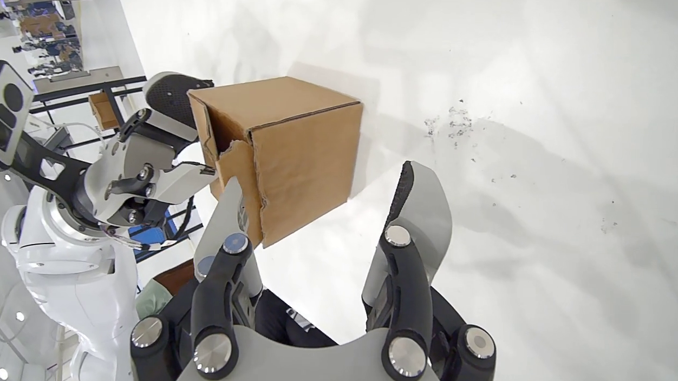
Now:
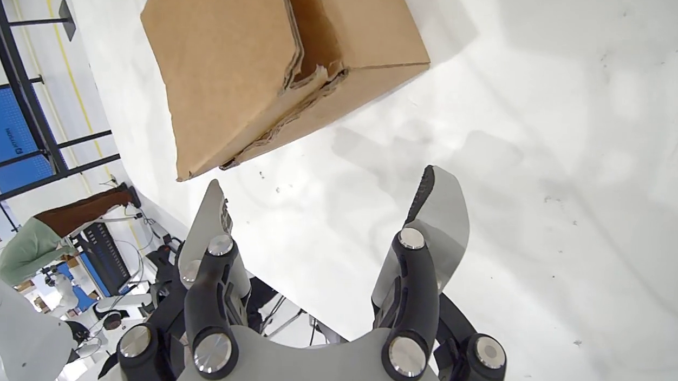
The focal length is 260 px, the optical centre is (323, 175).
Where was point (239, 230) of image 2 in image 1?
[270, 266]
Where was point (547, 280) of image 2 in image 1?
hidden
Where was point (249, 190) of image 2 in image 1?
hidden
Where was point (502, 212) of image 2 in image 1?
[381, 227]
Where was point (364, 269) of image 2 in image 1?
[338, 285]
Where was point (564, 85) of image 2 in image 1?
[369, 144]
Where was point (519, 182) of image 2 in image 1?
[379, 205]
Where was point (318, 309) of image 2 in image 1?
[328, 327]
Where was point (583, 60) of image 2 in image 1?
[371, 129]
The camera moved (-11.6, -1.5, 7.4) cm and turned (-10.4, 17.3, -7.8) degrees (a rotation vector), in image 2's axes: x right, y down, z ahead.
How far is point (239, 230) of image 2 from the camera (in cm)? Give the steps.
Match in image 1: (270, 266)
Lens distortion: small
Corrected for the turn = (270, 266) rotated by (10.4, -17.3, 7.8) degrees = (175, 209)
Shift in x = 175 - 239 = -64 px
Pixels from centre = 175 - 323 = -148 px
Depth = (focal length * move right - pixels from centre * move ahead) / shift = (260 * (-11.6) - (-148) * 7.4) / (-64) = (-3016 - (-1095.2)) / (-64) = -1920.8 / (-64) = 30.0 cm
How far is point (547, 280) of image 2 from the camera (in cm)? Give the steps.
Match in image 1: hidden, so can't triangulate
Depth by eye ≈ 13.1 cm
